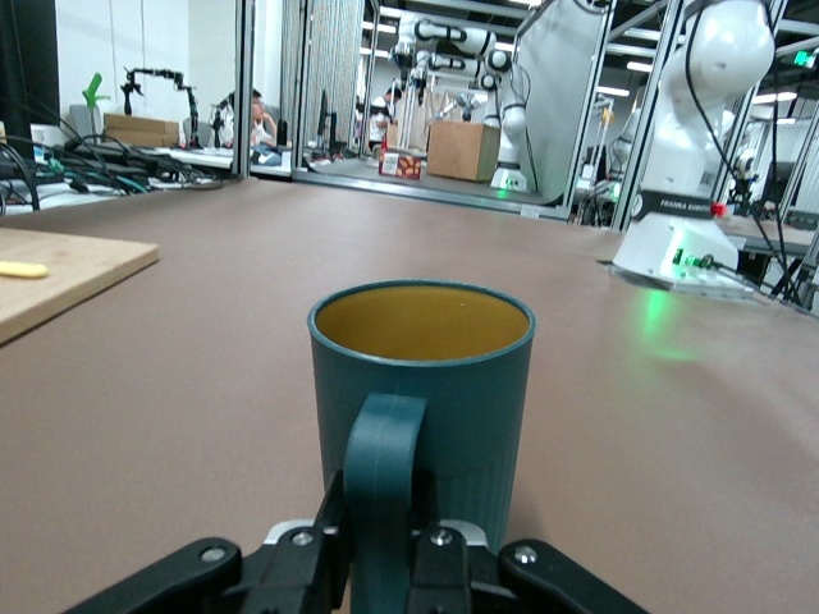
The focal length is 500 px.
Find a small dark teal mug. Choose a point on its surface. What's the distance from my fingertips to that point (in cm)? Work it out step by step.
Where the fingertips would meet: pixel (382, 500), depth ~ 16.4 cm
Small dark teal mug: pixel (439, 339), depth ~ 19.8 cm
Forward = object depth - fingertip depth = 19.8 - 16.4 = 3.4 cm
Right of the fingertips ~ 2.1 cm
Down from the fingertips ~ -5.1 cm
Straight-line distance = sqrt(forward**2 + right**2 + down**2) = sqrt(3.4**2 + 2.1**2 + (-5.1)**2) = 6.5 cm
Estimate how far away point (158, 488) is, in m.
0.23
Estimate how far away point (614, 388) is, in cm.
40.4
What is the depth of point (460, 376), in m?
0.13
